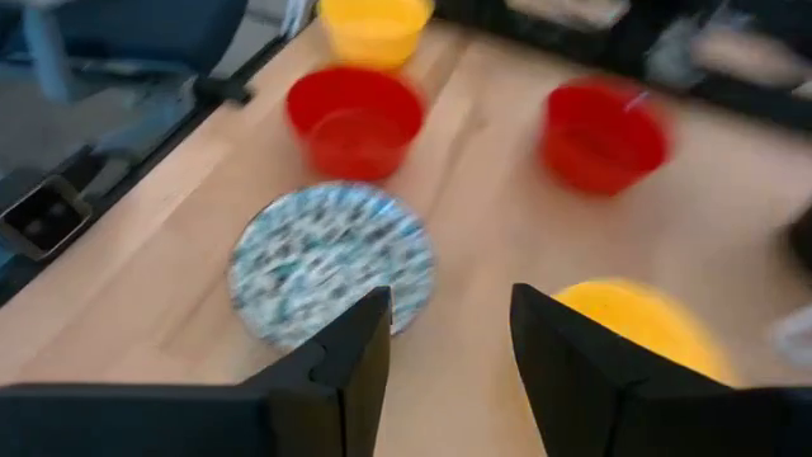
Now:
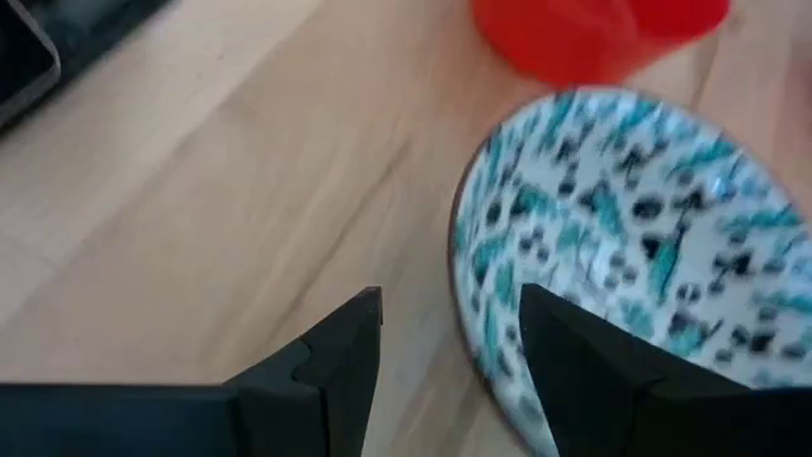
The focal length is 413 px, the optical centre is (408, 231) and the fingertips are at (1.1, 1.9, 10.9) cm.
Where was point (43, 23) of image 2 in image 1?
[82, 196]
